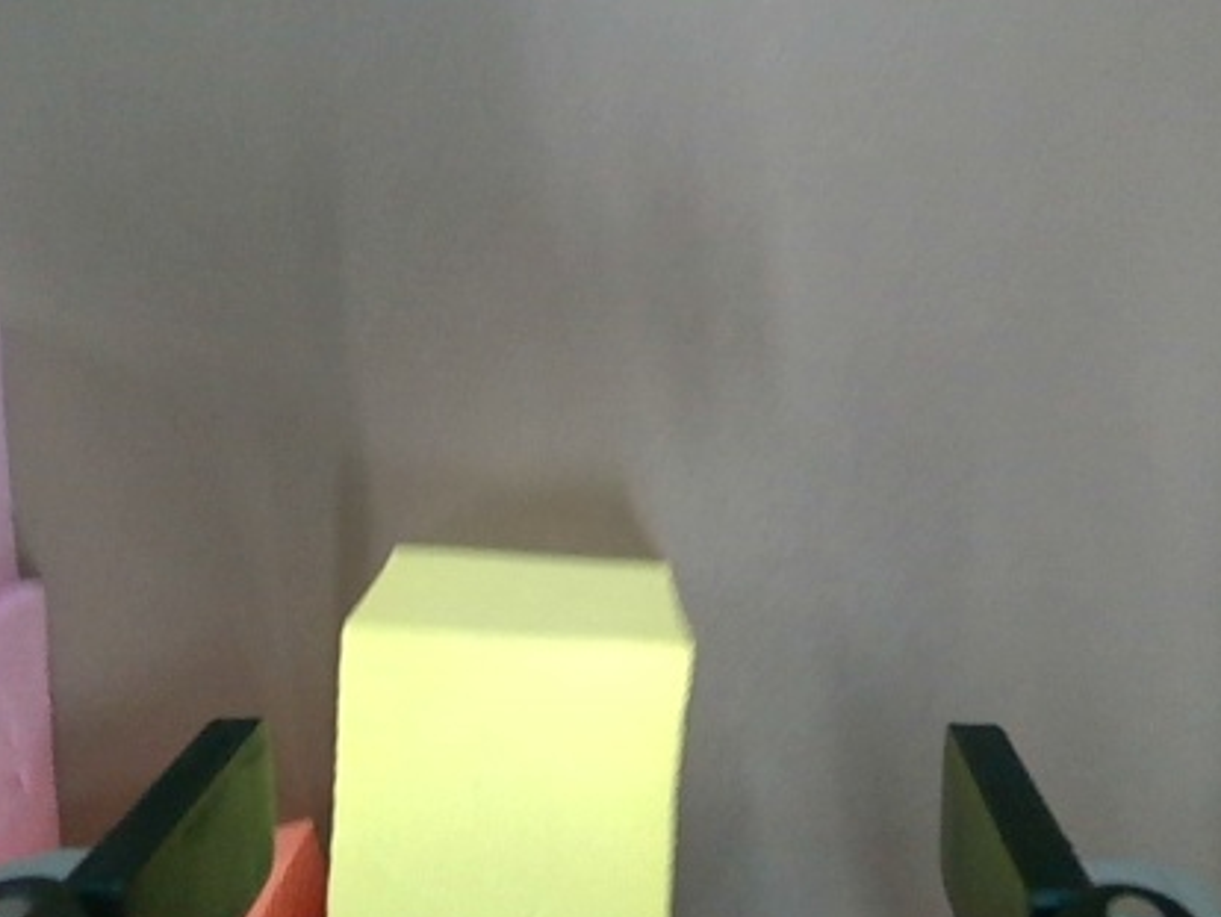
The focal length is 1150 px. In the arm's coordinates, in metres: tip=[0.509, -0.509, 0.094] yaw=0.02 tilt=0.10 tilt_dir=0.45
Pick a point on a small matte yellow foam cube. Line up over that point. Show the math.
Small matte yellow foam cube: at (514, 685)
Where the gripper would land: (602, 724)
Gap right in the picture ≈ -0.015 m
Gap up in the picture ≈ 0.008 m
Picture right, in the arm's axes = (cos(yaw), sin(yaw)) = (cos(0.02), sin(0.02)) = (1.000, 0.020)
Picture up, in the arm's axes = (-sin(yaw), cos(yaw)) = (-0.020, 1.000)
Move = gap right · picture right + gap up · picture up = -0.015 · (1.000, 0.020) + 0.008 · (-0.020, 1.000) = (-0.015, 0.008) m
New position = tip + move = (0.509, -0.509) + (-0.015, 0.008) = (0.494, -0.501) m
Distance to move = √((-0.015)² + 0.008²) = 0.017 m
Already lined up (within 0.02 m)? 0.017 < 0.02, so yes
